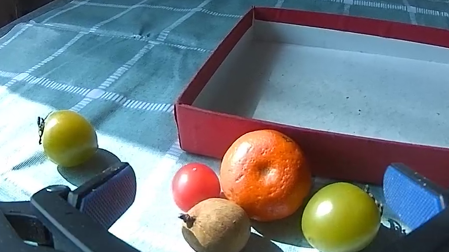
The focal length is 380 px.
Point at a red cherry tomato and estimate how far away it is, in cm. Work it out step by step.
Pixel: (195, 183)
Endpoints: (172, 194), (216, 174)
Apparent span = sqrt((216 - 172)**2 + (194 - 174)**2) = 48 px
Real span ~ 2.4 cm
Distance from the camera = focal length * real span / apparent span = 380 * 2.4 / 48 = 19.0 cm
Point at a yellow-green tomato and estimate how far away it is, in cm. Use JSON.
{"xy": [341, 217], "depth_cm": 15.1}
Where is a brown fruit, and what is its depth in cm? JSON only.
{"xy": [215, 226], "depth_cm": 14.9}
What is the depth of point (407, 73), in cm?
32.6
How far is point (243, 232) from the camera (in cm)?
15.4
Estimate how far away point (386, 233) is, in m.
0.173
